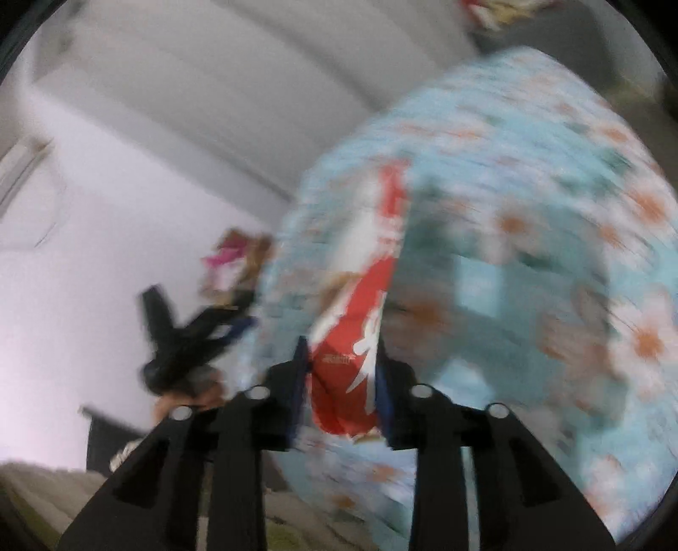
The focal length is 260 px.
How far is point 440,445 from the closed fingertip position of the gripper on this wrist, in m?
0.081

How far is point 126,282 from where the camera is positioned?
47.47 inches

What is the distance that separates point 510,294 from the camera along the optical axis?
152mm

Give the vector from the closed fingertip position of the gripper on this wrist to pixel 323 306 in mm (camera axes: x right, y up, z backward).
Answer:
(-14, 5, -181)

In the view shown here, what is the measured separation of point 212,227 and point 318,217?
4.174 ft

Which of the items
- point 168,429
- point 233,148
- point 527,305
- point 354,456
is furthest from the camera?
point 233,148

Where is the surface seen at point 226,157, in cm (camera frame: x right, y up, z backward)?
(-62.8, 70.6, -131.9)

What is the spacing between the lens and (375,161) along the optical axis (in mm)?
389

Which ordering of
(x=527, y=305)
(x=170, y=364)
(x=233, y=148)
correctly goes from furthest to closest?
1. (x=233, y=148)
2. (x=170, y=364)
3. (x=527, y=305)

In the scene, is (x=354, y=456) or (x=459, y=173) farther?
(x=459, y=173)

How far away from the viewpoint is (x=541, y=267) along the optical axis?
0.459 ft

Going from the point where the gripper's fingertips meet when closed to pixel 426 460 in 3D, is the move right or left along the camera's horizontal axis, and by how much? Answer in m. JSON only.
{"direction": "right", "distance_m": 0.021}

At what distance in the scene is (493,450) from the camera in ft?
0.158

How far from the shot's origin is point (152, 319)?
24.6cm

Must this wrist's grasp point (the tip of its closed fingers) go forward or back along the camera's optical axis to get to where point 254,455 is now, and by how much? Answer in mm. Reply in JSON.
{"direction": "back", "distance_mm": 78}

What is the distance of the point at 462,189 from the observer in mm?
224

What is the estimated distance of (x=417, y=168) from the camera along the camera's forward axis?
29.7 centimetres

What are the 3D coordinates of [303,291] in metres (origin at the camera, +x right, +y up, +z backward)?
(-0.044, -0.017, -0.367)

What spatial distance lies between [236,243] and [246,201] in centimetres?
25.9

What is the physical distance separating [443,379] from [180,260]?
5.768ft

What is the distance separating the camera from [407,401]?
0.071m

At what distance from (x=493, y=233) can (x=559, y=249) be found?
0.190ft

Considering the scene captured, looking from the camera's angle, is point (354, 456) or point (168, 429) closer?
point (168, 429)

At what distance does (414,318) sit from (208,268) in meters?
1.711

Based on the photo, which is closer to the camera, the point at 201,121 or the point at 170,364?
the point at 170,364

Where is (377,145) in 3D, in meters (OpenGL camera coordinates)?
(0.075, 0.234, -0.411)

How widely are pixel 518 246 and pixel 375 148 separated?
0.329 meters
